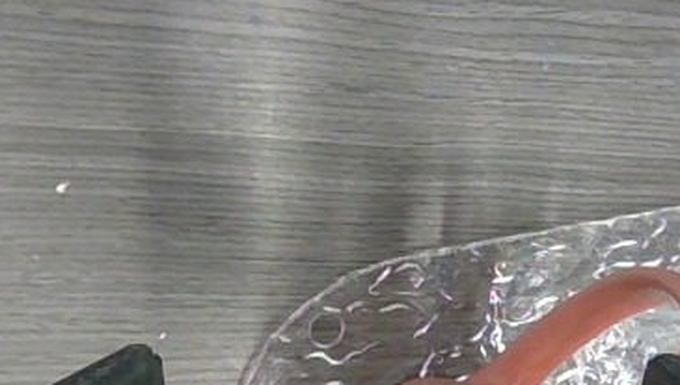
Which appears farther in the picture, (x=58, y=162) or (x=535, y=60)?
(x=535, y=60)

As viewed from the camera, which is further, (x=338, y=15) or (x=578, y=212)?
(x=578, y=212)

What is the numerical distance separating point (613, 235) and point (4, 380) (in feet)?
0.572

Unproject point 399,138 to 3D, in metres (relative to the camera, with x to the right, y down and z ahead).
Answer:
(0.017, -0.014, 0.222)

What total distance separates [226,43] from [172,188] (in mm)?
39

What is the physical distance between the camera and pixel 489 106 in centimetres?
22.5

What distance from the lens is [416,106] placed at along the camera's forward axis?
22.1 centimetres

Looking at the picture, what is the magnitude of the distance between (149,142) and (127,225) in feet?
0.072

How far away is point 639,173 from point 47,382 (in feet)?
0.582

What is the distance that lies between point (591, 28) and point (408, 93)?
0.188 ft

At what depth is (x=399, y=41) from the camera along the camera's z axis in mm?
218

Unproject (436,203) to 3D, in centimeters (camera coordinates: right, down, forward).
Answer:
(2.8, 0.3, 22.6)

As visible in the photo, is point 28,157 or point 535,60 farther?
point 535,60

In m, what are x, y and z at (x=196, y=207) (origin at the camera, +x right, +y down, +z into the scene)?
(-0.036, 0.004, 0.213)

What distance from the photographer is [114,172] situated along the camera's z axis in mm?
207

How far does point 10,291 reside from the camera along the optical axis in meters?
0.206

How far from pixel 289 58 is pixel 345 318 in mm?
72

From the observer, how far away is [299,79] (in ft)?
0.701

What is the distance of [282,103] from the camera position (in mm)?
213

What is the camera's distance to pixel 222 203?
0.214 m

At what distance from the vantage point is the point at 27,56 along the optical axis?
199 millimetres
